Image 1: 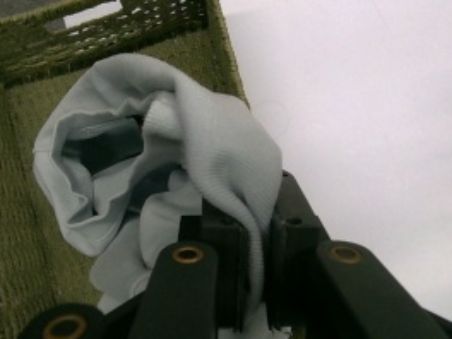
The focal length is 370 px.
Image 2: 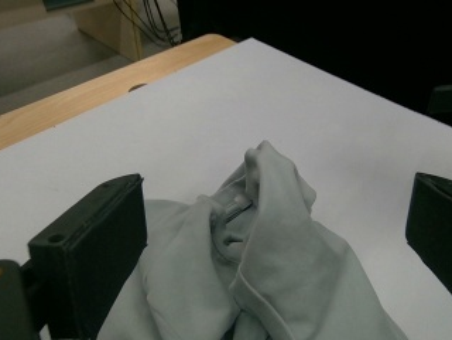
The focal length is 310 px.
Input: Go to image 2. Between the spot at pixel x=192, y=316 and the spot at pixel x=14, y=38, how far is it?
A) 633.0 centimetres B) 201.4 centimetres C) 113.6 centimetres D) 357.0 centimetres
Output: B
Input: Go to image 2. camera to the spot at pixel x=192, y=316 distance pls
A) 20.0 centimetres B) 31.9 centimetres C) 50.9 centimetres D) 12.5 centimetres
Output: A
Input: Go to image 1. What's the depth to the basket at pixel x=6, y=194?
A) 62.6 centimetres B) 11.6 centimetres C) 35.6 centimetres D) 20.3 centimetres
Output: C
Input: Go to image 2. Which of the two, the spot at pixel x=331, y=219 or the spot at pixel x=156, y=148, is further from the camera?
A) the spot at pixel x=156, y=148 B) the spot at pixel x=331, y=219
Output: A
